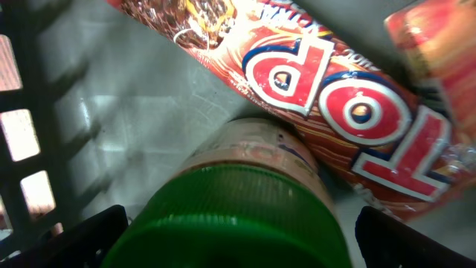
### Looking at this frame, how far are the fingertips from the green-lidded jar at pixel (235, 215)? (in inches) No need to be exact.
Close to 2 in.

